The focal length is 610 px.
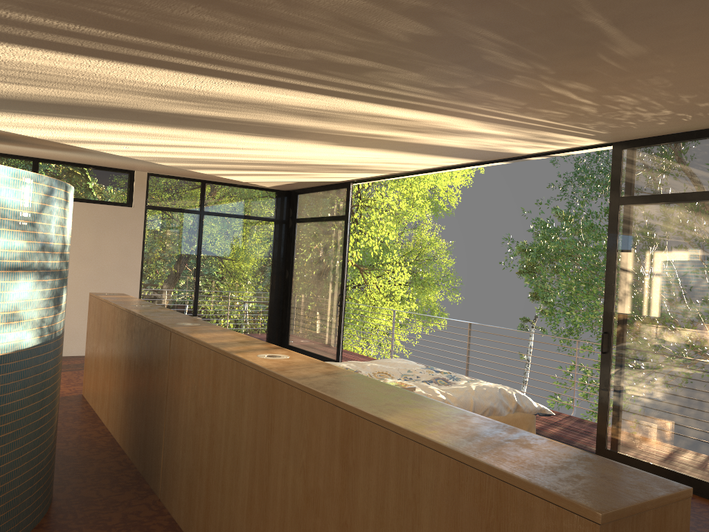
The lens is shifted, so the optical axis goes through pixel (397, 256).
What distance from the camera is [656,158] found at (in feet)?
14.7

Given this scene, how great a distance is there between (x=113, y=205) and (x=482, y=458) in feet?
26.0

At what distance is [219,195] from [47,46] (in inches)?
309

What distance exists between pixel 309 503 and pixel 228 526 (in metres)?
0.79

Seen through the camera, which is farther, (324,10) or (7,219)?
(7,219)

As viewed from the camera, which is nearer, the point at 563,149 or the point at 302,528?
the point at 302,528

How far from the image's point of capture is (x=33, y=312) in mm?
2878

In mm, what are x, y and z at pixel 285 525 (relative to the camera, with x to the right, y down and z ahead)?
(-394, 945, 2154)

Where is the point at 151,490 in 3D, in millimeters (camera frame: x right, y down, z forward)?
(-1444, 1371, 3599)

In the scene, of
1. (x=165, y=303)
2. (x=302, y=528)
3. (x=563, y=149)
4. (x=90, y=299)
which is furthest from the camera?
(x=165, y=303)

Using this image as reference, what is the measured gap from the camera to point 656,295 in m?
4.43

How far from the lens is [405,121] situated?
294 centimetres

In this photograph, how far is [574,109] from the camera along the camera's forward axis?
2.91 meters

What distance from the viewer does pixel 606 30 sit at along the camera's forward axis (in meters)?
1.56

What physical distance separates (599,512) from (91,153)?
3.70 metres

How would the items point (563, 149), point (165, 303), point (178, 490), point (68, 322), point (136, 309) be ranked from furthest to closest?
point (165, 303), point (68, 322), point (563, 149), point (136, 309), point (178, 490)

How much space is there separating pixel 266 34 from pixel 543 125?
234cm

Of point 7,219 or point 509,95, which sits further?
point 7,219

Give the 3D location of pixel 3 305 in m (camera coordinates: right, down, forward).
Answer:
(-1.72, 0.21, 2.67)

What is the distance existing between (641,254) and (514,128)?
1.72 m

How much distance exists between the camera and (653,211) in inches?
177

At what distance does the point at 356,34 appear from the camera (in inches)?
57.3

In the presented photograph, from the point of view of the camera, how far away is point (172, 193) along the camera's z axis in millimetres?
8633
